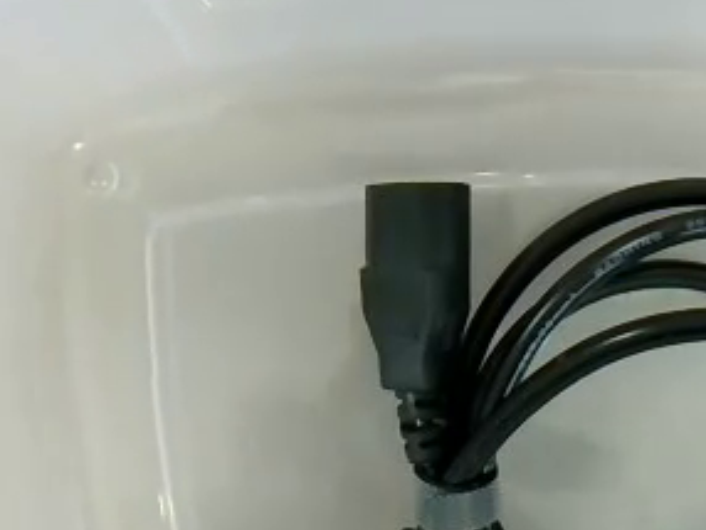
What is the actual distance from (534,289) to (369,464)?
0.196ft

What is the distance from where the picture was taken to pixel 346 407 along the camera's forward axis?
21.9cm

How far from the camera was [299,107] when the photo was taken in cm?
20.2

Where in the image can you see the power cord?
(450, 501)

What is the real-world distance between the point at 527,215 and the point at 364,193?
0.039 meters

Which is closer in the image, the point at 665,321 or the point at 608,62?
the point at 665,321

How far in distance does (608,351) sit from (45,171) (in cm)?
13.4

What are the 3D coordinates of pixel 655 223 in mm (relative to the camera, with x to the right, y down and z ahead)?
(66, -10, 189)

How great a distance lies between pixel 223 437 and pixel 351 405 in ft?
0.110

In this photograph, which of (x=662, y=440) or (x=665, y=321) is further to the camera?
(x=662, y=440)

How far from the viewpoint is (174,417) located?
0.221m

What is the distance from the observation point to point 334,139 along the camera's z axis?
207mm

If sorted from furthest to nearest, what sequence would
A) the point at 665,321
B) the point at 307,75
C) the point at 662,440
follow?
the point at 662,440 → the point at 307,75 → the point at 665,321

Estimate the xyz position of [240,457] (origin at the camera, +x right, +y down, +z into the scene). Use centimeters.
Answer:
(-2.9, 4.7, 22.1)

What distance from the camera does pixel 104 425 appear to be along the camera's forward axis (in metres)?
0.220

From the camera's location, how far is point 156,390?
221 mm

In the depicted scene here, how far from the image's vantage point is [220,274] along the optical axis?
21.7 centimetres

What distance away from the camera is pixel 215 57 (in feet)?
0.597
